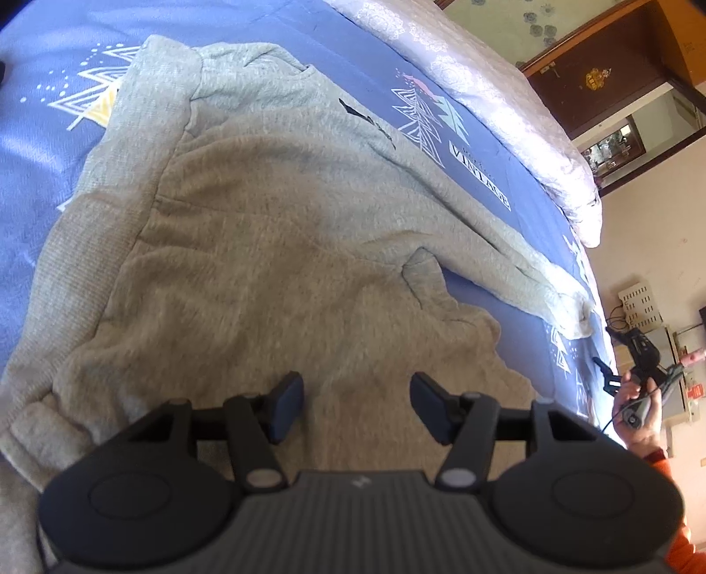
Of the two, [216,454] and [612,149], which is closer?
[216,454]

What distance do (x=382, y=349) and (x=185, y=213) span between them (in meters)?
0.126

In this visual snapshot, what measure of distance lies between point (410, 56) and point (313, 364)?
0.656 metres

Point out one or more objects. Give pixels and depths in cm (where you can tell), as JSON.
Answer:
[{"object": "dark wooden door", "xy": [587, 75], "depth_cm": 139.2}, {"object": "blue bedspread", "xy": [53, 58]}]

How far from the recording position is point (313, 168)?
0.196 m

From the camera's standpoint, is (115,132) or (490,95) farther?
(490,95)

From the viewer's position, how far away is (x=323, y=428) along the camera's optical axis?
0.474 feet

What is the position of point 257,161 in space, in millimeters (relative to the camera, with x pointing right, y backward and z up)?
(-59, -167, 84)

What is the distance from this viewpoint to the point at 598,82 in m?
1.415

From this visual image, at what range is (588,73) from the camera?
137.3 centimetres

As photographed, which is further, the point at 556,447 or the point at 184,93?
the point at 184,93

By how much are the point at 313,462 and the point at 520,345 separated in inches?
10.98

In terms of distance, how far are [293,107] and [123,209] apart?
15.4 centimetres

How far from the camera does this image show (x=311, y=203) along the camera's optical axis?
0.615ft

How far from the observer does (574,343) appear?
47.1 cm

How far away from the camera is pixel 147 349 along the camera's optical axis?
103 mm

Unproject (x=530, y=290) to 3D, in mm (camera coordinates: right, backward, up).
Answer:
(210, -369, 24)

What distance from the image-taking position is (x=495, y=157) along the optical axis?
56.7cm
